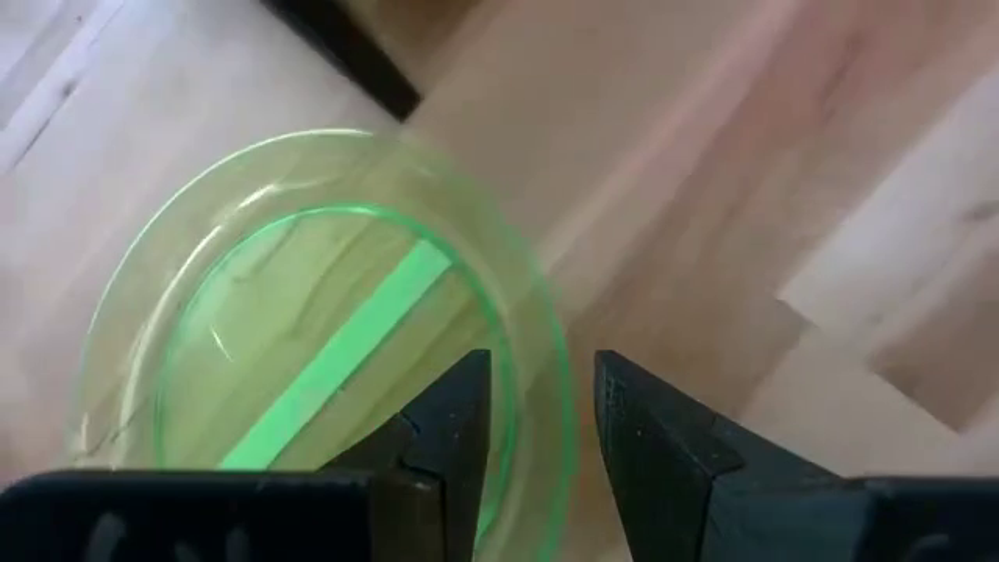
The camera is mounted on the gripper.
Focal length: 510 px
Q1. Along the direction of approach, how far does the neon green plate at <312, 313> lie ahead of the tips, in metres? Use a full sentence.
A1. The remaining forward travel before the fingers are even with the neon green plate at <312, 313> is 0.055 metres.

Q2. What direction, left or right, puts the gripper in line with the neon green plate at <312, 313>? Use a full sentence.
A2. With respect to the fingers, the neon green plate at <312, 313> is located on the left.

